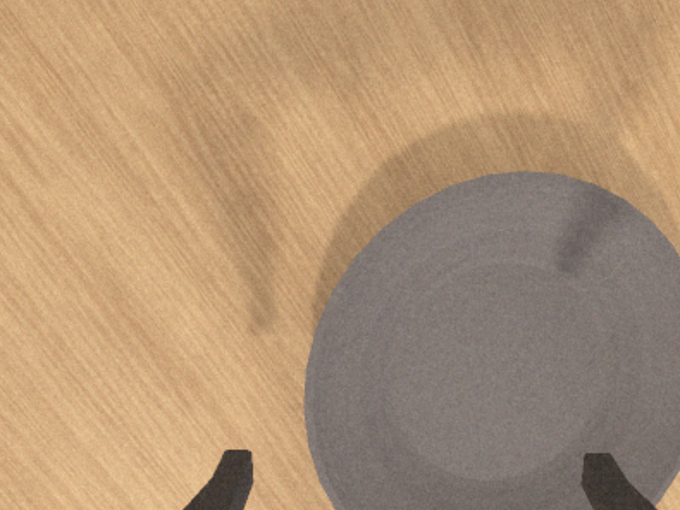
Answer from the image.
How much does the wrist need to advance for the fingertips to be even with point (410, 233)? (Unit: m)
0.042 m

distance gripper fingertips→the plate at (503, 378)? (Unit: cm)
6.8 cm

